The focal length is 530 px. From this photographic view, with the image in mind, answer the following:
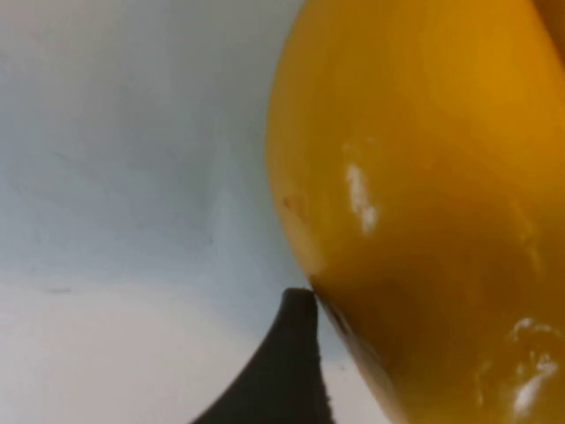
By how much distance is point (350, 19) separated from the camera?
0.288ft

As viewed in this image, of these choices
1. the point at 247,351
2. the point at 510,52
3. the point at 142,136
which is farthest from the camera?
the point at 247,351

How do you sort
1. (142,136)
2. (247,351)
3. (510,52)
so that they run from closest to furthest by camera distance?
(510,52), (142,136), (247,351)

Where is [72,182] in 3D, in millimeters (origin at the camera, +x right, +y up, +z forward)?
(-52, 9, 137)

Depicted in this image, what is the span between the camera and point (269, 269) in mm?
149

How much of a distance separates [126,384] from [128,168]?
0.07 metres

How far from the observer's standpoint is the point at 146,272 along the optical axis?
5.82 inches

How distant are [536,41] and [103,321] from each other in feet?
0.42

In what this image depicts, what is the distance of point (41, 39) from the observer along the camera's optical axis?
12.3 cm

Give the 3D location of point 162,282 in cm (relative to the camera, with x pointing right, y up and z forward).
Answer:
(-3.2, -1.8, 14.9)

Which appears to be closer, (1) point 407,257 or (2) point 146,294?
(1) point 407,257

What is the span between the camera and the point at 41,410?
16.4 centimetres

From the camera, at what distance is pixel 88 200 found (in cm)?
13.9

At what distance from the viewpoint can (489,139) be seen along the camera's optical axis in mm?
82

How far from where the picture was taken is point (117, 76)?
127mm

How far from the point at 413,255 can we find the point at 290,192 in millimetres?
28

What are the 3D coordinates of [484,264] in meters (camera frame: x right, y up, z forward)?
(0.033, -0.007, 0.085)

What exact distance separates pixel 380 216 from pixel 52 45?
86 millimetres

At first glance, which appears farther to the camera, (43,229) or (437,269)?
(43,229)

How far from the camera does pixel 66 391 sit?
0.16 m

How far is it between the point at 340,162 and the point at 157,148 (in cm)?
5.9

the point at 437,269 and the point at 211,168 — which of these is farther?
the point at 211,168
